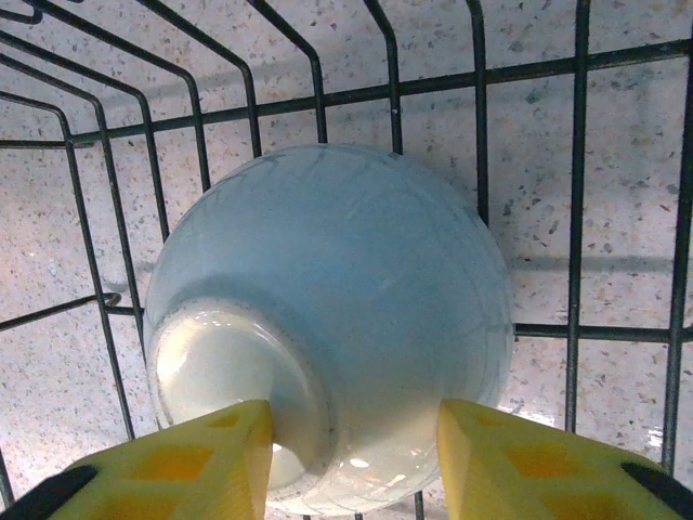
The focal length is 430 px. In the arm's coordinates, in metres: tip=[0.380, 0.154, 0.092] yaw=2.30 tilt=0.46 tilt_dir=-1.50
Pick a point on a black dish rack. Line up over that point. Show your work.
Black dish rack: pixel (482, 76)
Spot straight below the gripper: (354, 421)
Gap right in the picture ≈ 0.018 m
Gap up in the picture ≈ 0.086 m
Picture right, in the arm's axes = (cos(yaw), sin(yaw)) = (cos(2.30), sin(2.30)) = (-0.666, 0.746)
Picture up, in the arm's axes = (-sin(yaw), cos(yaw)) = (-0.746, -0.666)
Move = gap right × picture right + gap up × picture up = 0.018 × (-0.666, 0.746) + 0.086 × (-0.746, -0.666) = (-0.076, -0.044) m
Goal = tip + move = (0.380, 0.154) + (-0.076, -0.044) = (0.304, 0.110) m
Length of the move = √((-0.076)² + (-0.044)²) = 0.088 m
Already lined up (within 0.02 m)? 0.088 ≥ 0.02, so no
